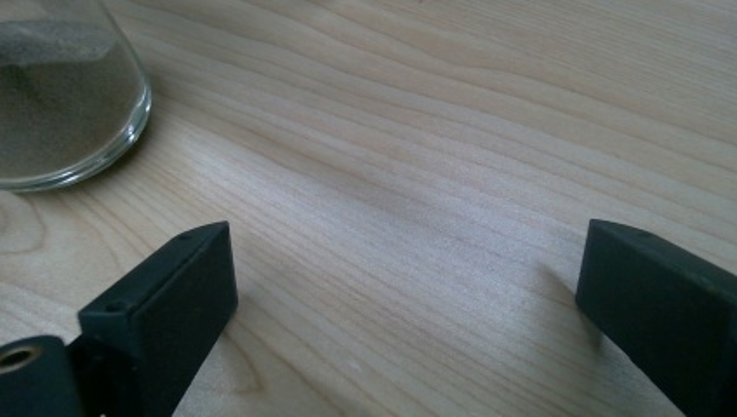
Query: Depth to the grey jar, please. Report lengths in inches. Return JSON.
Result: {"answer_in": 3.6}
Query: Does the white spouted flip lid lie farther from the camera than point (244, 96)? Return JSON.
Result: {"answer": null}
